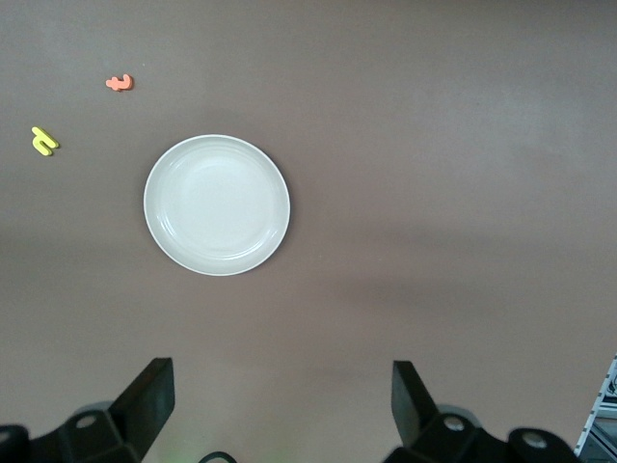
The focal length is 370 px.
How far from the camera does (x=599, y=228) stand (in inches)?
23.16

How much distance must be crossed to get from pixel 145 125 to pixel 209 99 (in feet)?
0.311

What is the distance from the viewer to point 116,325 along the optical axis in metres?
0.573

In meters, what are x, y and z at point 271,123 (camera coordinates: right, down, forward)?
(-0.054, -0.150, 0.513)

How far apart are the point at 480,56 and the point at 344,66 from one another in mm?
189

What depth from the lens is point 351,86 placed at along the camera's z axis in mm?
508

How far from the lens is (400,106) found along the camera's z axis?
0.519 m

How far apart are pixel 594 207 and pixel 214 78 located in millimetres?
602

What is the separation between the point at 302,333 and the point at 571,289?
450mm

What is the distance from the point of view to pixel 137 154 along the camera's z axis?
51.1 centimetres

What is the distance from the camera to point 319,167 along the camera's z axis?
1.749ft

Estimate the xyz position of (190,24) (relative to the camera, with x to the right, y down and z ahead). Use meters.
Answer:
(-0.155, -0.268, 0.475)

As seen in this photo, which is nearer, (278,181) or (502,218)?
(278,181)

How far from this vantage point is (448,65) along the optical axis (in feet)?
1.672

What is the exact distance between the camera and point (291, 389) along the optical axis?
622 millimetres

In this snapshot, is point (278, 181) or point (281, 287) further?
point (281, 287)

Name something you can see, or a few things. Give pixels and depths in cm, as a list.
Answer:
- beige plate [217, 204]: 53.1 cm
